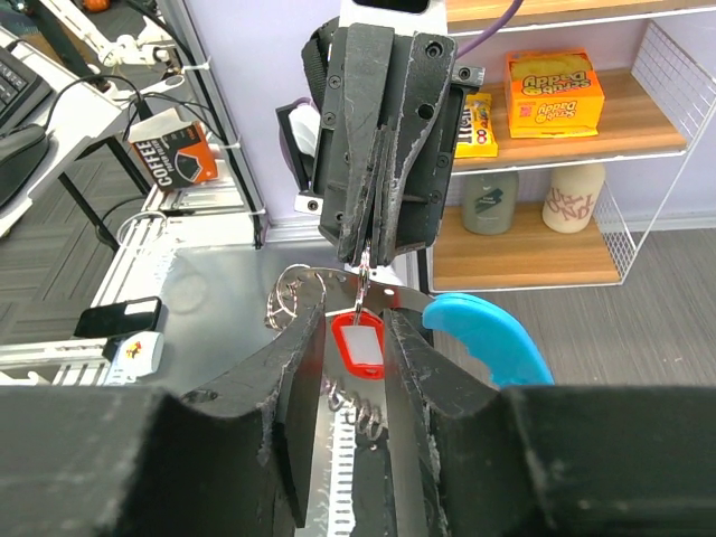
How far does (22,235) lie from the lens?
2.192 meters

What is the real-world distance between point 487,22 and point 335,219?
0.310 metres

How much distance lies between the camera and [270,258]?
2.648 feet

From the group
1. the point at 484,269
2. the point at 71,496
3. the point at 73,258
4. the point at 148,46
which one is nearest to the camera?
the point at 71,496

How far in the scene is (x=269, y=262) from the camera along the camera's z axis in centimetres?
80.3

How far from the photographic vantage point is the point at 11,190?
0.416m

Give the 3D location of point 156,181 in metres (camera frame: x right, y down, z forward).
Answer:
(-0.445, -0.188, 0.952)

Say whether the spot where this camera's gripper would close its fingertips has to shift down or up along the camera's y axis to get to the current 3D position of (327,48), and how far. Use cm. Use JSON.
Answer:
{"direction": "up", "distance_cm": 16.0}

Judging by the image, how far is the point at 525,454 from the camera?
33mm

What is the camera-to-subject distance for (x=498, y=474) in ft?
0.129

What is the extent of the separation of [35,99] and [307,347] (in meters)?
0.545

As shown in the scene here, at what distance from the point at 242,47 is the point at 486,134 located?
358 millimetres

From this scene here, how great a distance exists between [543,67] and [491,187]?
18.1 cm

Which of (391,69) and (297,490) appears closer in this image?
(297,490)

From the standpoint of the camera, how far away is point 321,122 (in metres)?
0.226

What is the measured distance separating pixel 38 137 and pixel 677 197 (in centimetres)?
90.6

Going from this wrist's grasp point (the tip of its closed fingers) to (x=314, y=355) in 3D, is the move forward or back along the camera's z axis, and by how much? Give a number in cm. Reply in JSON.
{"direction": "back", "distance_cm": 2.8}

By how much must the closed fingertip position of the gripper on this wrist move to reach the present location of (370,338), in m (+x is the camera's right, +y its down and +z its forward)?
(0.007, 0.009, 0.016)

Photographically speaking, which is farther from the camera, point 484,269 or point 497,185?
point 484,269

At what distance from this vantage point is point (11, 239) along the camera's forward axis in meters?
2.178

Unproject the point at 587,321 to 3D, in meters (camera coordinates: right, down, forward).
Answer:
(0.341, 0.080, 0.650)

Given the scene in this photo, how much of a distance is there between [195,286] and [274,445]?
0.774m

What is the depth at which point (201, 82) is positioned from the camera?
618 millimetres

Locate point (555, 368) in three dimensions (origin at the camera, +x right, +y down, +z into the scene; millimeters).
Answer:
(275, 141, 611)

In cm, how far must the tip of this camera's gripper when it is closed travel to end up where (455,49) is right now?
13.9

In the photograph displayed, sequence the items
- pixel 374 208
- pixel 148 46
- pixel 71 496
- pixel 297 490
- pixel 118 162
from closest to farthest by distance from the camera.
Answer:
pixel 71 496, pixel 297 490, pixel 374 208, pixel 148 46, pixel 118 162

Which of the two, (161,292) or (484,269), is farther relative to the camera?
(161,292)
